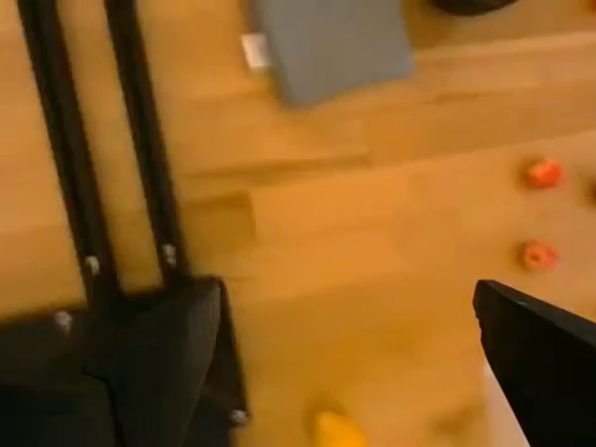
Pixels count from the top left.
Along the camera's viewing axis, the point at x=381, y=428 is 14.4 in out.
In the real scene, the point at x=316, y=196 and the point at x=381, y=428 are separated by 8.8 in, point to point.
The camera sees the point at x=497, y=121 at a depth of 14.5 in.
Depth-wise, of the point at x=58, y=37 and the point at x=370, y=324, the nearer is the point at x=58, y=37.
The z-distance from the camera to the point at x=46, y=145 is 11.1 in.
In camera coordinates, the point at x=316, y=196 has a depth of 13.3 in.
